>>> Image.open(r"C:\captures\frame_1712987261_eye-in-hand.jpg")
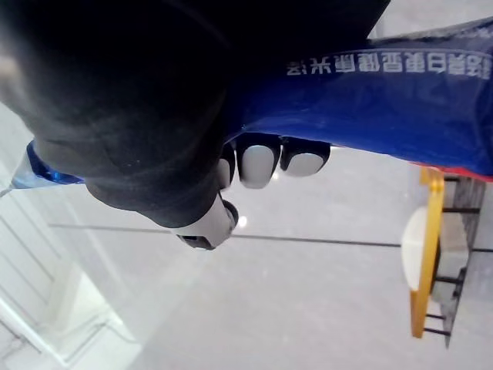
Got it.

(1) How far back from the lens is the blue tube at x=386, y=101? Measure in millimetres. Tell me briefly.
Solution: Looks like 66 mm.
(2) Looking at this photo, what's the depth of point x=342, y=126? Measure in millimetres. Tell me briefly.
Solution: Around 76 mm.
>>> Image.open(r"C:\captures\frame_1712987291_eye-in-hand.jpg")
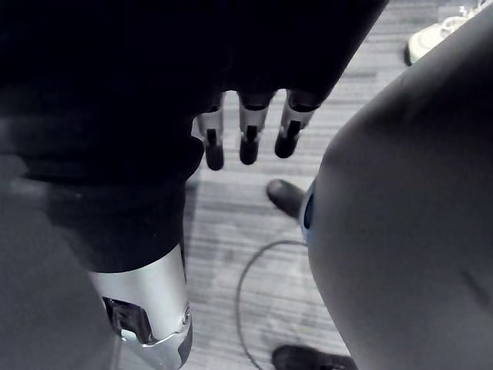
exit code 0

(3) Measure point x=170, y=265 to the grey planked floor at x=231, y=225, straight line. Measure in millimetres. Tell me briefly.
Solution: Roughly 525 mm in a straight line.
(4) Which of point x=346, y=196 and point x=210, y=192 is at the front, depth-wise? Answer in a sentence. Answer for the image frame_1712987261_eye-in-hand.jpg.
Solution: The closer one is point x=210, y=192.
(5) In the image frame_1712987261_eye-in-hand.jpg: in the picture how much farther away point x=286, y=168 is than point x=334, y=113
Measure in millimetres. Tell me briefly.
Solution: About 38 mm.
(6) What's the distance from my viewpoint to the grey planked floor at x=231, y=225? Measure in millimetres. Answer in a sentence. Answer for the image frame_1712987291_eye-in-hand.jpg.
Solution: It's about 597 mm away.
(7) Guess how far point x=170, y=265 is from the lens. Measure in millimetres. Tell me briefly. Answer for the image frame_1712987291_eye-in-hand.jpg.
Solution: 75 mm.
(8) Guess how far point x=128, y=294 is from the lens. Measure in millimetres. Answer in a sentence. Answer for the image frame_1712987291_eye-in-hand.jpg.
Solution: It's 68 mm away.
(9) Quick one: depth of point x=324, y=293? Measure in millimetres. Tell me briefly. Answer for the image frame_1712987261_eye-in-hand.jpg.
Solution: Looks like 575 mm.
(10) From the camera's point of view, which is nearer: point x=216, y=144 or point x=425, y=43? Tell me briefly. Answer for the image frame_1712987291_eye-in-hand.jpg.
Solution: Point x=216, y=144, by the look of it.
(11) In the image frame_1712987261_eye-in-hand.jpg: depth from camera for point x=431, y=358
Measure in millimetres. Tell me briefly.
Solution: Looks like 536 mm.
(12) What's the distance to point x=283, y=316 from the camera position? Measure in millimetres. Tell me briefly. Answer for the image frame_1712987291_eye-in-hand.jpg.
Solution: About 546 mm from the camera.
